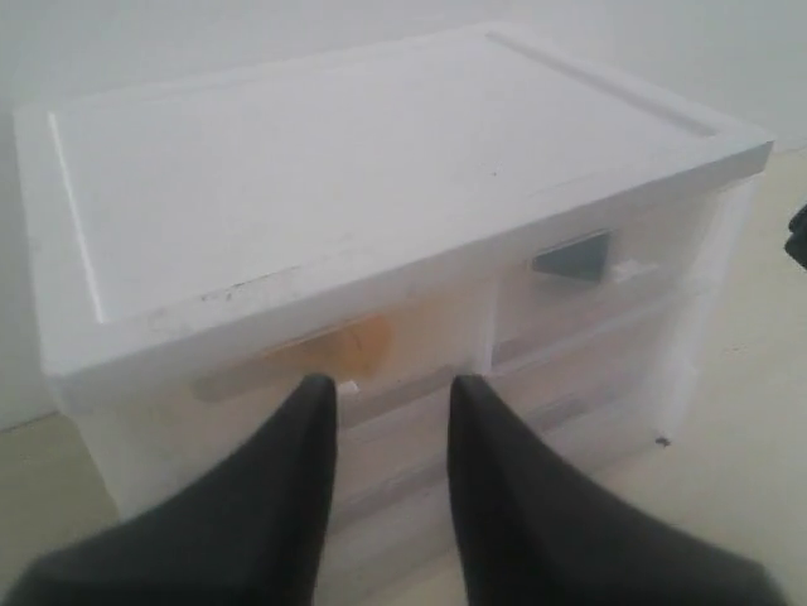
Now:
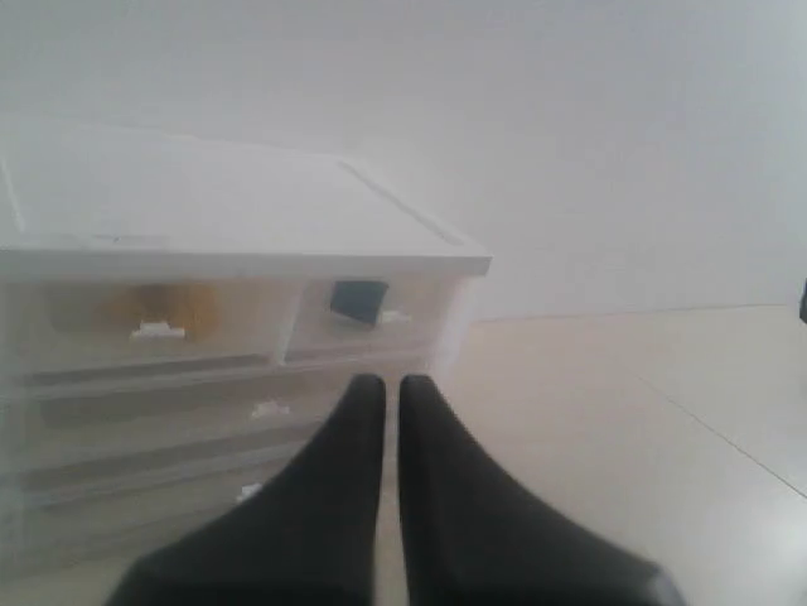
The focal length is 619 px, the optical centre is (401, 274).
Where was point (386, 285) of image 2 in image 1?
[610, 234]
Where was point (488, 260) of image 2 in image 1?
[767, 148]
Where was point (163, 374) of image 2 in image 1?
[343, 425]
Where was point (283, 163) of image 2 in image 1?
[417, 68]
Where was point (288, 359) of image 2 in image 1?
[495, 362]
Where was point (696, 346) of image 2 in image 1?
out of view
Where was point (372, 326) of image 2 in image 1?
[598, 282]
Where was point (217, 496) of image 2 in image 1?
[442, 522]
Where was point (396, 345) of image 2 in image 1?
[636, 299]
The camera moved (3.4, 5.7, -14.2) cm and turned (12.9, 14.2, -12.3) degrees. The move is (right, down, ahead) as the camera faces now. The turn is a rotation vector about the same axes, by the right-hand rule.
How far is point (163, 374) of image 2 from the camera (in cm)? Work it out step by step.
In image 1: (343, 425)
Lens distortion: small
Without the rotation = (343, 425) rotated by (-12.9, -14.2, 12.3) degrees = (116, 563)
Shift in y = 563 - 374 = 189 px
Pixels from centre = 563 - 274 = 289 px
Depth = (focal length · move down - pixels from centre · move ahead) / shift = (619 · 5.7 - 289 · (-14.2)) / 189 = (3528.3 - (-4103.8)) / 189 = 7632.1 / 189 = 40.4 cm
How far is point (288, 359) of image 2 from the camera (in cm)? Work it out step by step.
In image 1: (495, 362)
Lens distortion: small
Without the rotation = (495, 362) rotated by (-12.9, -14.2, 12.3) degrees = (304, 513)
Shift in y = 513 - 359 = 154 px
Pixels from centre = 513 - 274 = 239 px
Depth = (focal length · move down - pixels from centre · move ahead) / shift = (619 · 5.7 - 239 · (-14.2)) / 154 = (3528.3 - (-3393.8)) / 154 = 6922.1 / 154 = 44.9 cm
